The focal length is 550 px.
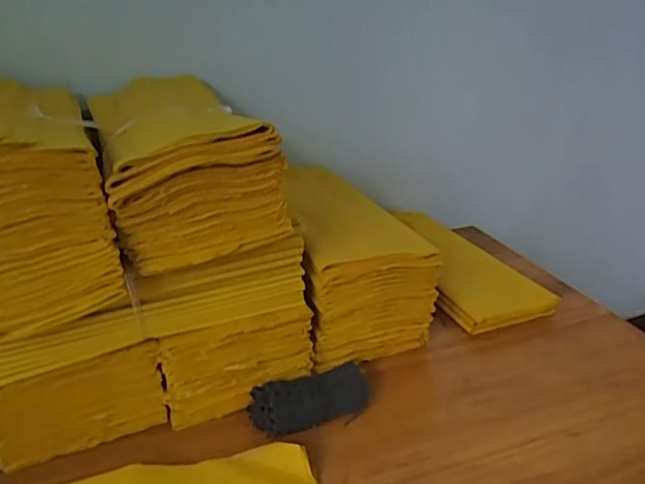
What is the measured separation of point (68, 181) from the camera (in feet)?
1.286

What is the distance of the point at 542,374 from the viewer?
562mm

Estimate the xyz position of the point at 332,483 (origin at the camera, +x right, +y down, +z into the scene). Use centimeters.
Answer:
(0.8, 19.6, 44.5)

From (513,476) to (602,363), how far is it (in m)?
0.197

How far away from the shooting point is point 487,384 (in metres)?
0.550

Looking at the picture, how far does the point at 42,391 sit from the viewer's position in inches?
18.26

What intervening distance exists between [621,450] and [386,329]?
0.766ft

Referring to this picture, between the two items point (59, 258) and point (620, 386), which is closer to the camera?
point (59, 258)

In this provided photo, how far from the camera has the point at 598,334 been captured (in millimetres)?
618

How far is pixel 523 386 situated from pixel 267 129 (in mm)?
356

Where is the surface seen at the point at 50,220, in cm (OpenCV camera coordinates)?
(-19.4, -1.5, 39.2)

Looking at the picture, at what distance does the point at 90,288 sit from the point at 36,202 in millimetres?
73

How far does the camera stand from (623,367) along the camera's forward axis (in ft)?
1.847

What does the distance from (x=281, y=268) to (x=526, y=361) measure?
0.282 metres

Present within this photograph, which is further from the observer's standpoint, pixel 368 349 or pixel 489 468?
pixel 368 349

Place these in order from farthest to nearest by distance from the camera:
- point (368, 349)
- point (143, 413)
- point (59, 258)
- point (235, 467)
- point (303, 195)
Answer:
point (303, 195) → point (368, 349) → point (143, 413) → point (235, 467) → point (59, 258)

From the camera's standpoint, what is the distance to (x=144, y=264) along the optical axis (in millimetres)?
442

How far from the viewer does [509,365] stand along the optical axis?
576mm

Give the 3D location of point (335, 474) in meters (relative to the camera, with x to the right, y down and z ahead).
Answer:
(0.011, 0.191, 0.452)

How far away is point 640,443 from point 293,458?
0.965ft

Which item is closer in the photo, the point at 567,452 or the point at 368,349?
the point at 567,452

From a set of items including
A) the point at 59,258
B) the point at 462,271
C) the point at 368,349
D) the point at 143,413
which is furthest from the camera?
the point at 462,271

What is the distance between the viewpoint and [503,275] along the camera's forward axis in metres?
0.784
